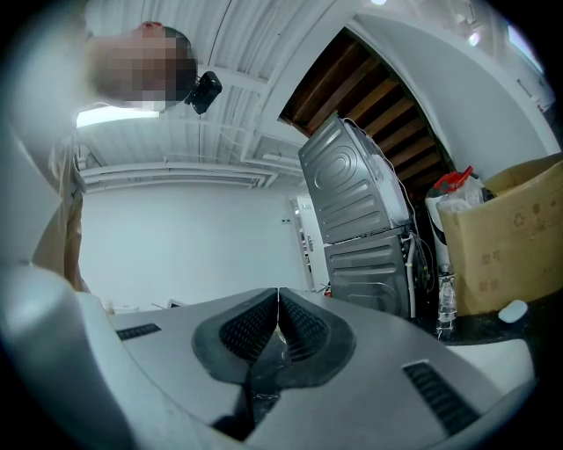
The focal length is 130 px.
The range from the camera to the point at (369, 144) is 0.788 meters.
Comparing the point at (170, 243) and the point at (294, 206), the more distant object is the point at (294, 206).
As the crow flies, the point at (170, 243) to the point at (396, 264) is 2.554 meters.
